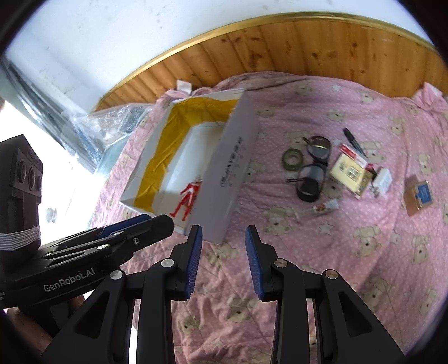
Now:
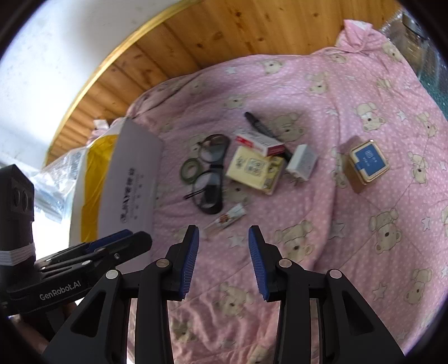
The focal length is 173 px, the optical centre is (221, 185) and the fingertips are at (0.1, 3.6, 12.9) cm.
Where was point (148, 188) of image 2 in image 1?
[245, 161]
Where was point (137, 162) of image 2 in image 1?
[244, 134]
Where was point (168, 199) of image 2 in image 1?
[264, 178]
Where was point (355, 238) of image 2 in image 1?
[402, 247]
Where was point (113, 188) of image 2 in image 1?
[224, 148]
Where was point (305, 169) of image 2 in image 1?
[384, 187]
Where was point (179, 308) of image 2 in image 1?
[248, 285]
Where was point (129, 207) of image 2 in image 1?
[229, 172]
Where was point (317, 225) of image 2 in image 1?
[384, 230]
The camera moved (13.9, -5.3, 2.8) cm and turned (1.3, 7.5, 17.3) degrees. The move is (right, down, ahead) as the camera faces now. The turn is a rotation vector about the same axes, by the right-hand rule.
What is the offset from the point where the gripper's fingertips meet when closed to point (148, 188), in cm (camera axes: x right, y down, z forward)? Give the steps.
In image 1: (245, 161)
Lens distortion: too large to triangulate
Depth ~ 33.7 cm
Right of the camera ~ -15.3 cm
Down from the camera ~ 0.5 cm
Offset = (right, down, depth) - fingertips = (-15.3, 0.5, 33.7) - (0.1, 3.6, 12.9) = (-15.4, -3.1, 20.8) cm
Between the fingers? no
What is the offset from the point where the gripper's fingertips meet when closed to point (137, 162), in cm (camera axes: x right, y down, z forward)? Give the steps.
In image 1: (244, 134)
Lens distortion: too large to triangulate
Depth ~ 31.2 cm
Right of the camera ~ -16.9 cm
Down from the camera ~ -4.5 cm
Offset = (right, down, depth) - fingertips = (-16.9, -4.5, 31.2) - (0.1, 3.6, 12.9) = (-17.0, -8.1, 18.3) cm
Between the fingers? no
